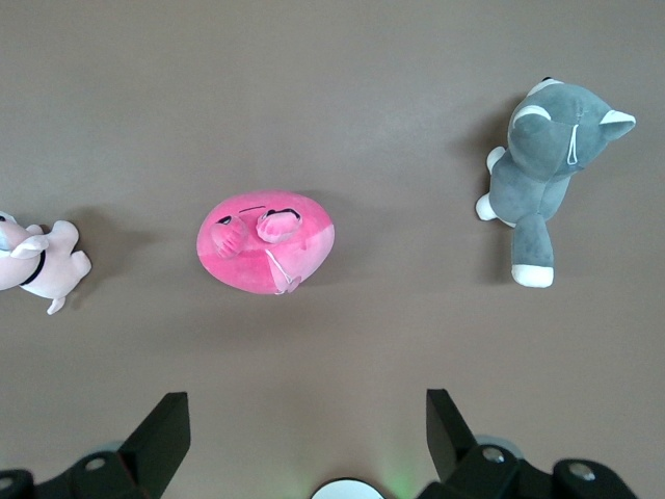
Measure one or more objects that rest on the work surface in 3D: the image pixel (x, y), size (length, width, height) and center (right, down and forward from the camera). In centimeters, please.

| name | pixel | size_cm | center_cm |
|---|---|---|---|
| pink plush toy | [269, 241] | [15.2, 14.7, 19.3] | [-8.6, -1.4, 54.6] |
| gray plush toy | [559, 128] | [24.8, 12.6, 15.3] | [26.0, -8.7, 54.4] |

